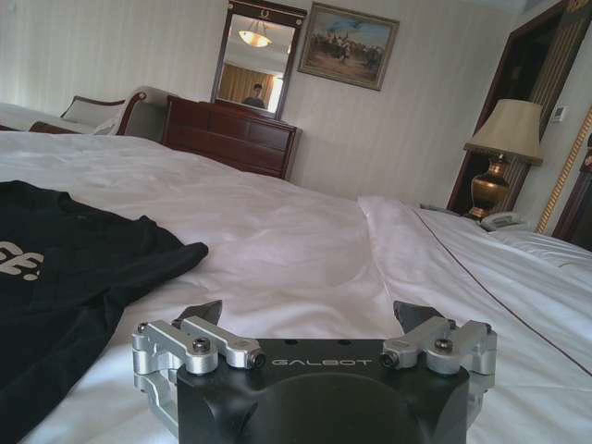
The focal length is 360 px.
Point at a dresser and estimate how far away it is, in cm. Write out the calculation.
Pixel: (245, 141)
Opposite edges: (166, 119), (294, 153)
Span in pixels = sqrt((294 - 166)^2 + (153 - 119)^2) = 132 px
Real span ≈ 117.1 cm
Distance from the camera = focal length * real span / span in pixels = 360 * 117.1 / 132 = 319.4 cm
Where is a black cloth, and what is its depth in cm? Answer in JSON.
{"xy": [77, 261], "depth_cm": 47.5}
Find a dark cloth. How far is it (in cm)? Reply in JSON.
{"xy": [252, 101], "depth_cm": 350.4}
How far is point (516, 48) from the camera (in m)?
3.040
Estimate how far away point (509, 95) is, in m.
3.123
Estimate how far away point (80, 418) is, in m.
0.251
